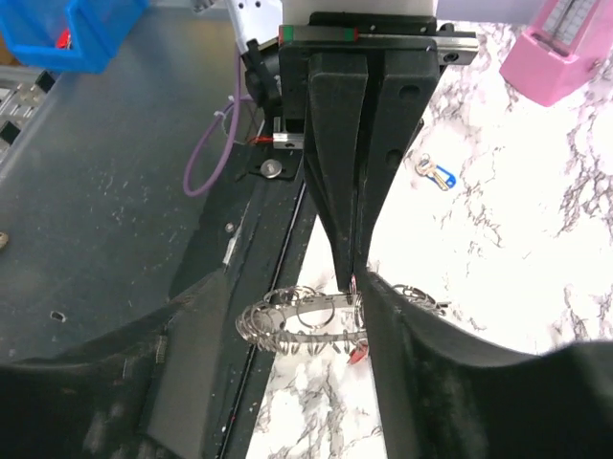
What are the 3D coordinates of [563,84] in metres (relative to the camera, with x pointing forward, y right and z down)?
(0.488, 0.335, -0.194)

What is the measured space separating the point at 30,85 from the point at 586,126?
2.904 ft

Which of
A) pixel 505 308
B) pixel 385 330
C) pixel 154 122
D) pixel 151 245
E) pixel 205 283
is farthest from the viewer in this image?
pixel 154 122

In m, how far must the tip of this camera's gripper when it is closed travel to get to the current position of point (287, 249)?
0.330

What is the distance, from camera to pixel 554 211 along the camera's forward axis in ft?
1.468

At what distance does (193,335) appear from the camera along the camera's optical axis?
0.340 feet

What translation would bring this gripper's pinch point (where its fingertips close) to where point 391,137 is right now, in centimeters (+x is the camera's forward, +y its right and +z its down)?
(1.2, 4.1, -6.0)

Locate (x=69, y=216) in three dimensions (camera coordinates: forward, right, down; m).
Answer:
(0.541, -0.348, -0.022)

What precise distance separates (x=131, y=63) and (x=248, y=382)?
591 mm

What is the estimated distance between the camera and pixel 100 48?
64.5 cm

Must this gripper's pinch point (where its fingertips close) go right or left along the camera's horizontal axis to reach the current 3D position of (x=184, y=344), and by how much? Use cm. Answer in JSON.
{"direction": "left", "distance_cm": 2.6}

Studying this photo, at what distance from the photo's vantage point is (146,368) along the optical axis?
2.89 inches

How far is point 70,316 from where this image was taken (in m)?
0.472

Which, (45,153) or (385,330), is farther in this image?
(45,153)

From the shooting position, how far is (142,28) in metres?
0.711

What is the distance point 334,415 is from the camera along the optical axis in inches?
15.21

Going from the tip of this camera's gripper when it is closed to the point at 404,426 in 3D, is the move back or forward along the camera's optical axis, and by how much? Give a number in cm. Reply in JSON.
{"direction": "back", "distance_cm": 6.4}

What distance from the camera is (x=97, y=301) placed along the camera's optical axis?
477 mm

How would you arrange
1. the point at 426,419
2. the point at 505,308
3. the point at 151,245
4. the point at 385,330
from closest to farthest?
the point at 426,419 < the point at 385,330 < the point at 505,308 < the point at 151,245

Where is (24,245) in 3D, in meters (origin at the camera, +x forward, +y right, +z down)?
(0.530, -0.406, 0.020)

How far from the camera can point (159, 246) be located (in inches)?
19.66

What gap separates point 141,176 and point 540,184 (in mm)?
546

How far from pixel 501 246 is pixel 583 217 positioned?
0.105 meters

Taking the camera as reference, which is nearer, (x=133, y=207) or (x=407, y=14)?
(x=407, y=14)

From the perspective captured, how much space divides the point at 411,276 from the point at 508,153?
0.217m

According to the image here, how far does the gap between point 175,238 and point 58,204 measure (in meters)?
0.208

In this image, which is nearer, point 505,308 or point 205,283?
point 205,283
